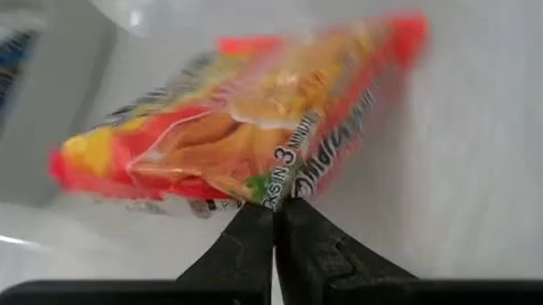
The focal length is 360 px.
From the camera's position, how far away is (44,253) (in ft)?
0.840

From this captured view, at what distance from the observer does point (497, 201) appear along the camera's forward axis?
14.9 centimetres

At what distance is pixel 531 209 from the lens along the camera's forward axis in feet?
0.471

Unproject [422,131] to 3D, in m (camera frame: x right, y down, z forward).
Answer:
(0.068, -0.010, 0.170)

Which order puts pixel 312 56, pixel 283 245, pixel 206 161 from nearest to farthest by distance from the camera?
pixel 283 245 → pixel 206 161 → pixel 312 56

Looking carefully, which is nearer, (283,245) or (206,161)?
(283,245)

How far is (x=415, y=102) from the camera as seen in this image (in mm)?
176

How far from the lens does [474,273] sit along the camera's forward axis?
144 mm

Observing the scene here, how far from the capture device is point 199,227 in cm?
20.5

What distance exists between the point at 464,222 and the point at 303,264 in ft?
0.347

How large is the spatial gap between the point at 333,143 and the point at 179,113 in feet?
0.173

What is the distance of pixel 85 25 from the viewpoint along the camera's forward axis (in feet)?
0.942

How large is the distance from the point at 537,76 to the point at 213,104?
0.135 metres

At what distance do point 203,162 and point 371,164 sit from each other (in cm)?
9.5

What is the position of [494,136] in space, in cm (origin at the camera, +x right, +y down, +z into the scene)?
(9.2, -0.7, 15.7)

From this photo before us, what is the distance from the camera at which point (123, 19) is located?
312mm

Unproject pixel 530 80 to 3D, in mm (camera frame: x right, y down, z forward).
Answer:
(107, -30, 158)

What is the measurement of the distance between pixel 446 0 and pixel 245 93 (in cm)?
12.6

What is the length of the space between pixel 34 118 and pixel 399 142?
246 millimetres

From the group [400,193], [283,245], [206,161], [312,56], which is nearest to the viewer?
[283,245]

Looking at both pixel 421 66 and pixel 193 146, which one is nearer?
pixel 193 146

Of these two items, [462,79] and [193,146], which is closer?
[193,146]

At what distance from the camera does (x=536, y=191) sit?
145 millimetres
